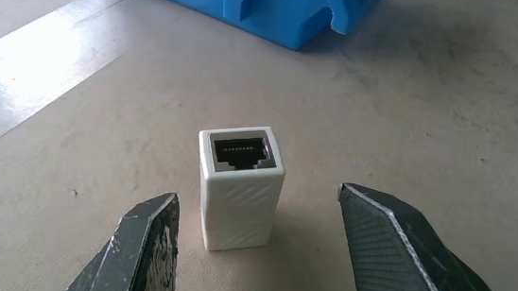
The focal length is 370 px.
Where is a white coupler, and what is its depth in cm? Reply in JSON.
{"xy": [241, 187], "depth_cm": 9.5}
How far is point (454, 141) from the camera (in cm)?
15.1
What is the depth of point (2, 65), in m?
0.174
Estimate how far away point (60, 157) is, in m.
0.139
